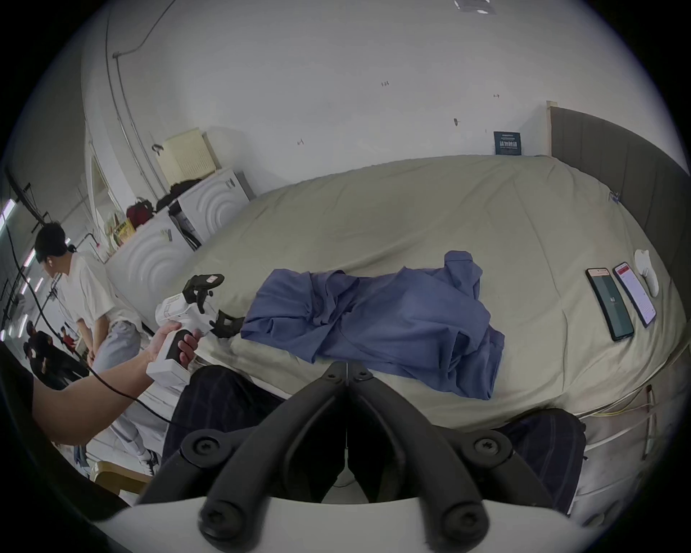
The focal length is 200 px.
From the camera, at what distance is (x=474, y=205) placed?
0.460 m

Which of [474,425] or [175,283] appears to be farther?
[175,283]

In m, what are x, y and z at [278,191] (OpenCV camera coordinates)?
(-0.453, -0.578, 1.262)

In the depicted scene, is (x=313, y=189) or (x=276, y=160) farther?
(x=276, y=160)

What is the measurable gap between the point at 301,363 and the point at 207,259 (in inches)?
31.03

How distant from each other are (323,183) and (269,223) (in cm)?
41.0

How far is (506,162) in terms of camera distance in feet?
2.094

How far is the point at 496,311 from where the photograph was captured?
0.260m

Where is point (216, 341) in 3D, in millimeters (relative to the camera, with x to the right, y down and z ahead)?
(-328, 165, 438)

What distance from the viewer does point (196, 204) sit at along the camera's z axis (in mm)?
1071

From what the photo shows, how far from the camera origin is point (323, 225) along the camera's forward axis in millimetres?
628

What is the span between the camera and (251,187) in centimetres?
156.6

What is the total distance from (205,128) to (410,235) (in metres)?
1.982

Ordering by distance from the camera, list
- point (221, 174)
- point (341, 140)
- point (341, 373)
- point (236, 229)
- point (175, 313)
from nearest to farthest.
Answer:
point (341, 373) → point (175, 313) → point (236, 229) → point (341, 140) → point (221, 174)

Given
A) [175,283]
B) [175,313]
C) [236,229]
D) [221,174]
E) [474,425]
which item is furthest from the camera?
[221,174]

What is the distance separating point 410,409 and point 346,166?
1.393m

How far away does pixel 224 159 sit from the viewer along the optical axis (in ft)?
4.616

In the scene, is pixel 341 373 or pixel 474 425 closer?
pixel 341 373

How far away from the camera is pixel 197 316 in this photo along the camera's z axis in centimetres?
33.8

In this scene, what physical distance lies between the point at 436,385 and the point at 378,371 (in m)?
0.082

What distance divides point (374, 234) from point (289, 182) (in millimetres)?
1228

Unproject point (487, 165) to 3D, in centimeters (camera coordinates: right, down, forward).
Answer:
(60.1, -47.1, 64.5)

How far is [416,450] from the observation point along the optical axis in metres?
0.043
